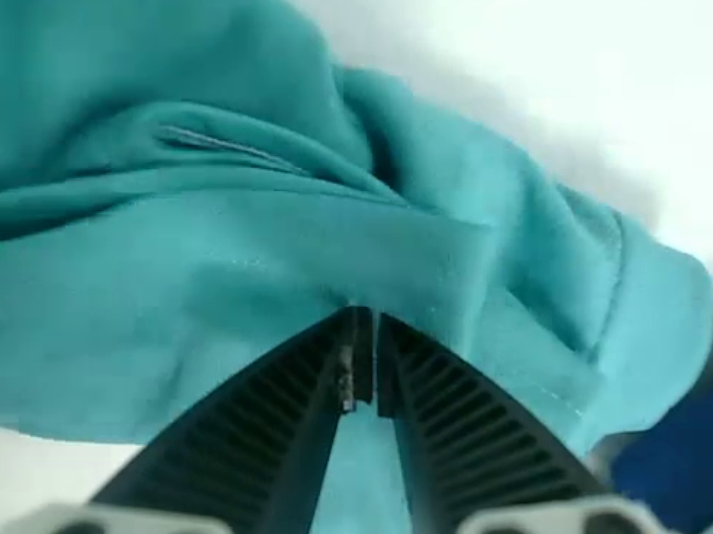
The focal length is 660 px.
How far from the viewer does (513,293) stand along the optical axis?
5.53 inches

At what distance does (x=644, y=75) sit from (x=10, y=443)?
0.189 meters

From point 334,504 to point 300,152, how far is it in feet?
0.270

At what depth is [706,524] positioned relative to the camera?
15.1 cm

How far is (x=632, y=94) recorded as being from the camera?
0.142 m

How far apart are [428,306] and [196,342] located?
0.171ft

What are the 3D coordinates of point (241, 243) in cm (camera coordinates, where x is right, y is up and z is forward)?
(-2.4, 0.5, 13.6)

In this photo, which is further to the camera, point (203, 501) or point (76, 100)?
point (76, 100)

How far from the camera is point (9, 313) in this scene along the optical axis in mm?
140

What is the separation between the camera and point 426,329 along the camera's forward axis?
136mm

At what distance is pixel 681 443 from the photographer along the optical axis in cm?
16.1

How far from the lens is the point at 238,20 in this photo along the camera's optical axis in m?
0.123

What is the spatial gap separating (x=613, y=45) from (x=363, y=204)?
6.5 centimetres

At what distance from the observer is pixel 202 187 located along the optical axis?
0.132 meters

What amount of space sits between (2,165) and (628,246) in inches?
5.07

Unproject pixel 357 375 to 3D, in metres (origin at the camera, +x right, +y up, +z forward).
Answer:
(0.000, -0.020, 0.126)

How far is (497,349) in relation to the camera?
14.1cm

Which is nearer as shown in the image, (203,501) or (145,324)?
(203,501)

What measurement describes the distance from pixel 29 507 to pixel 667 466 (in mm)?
175

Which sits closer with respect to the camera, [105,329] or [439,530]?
[439,530]

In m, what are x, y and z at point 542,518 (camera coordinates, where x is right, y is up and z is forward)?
(0.021, -0.029, 0.077)
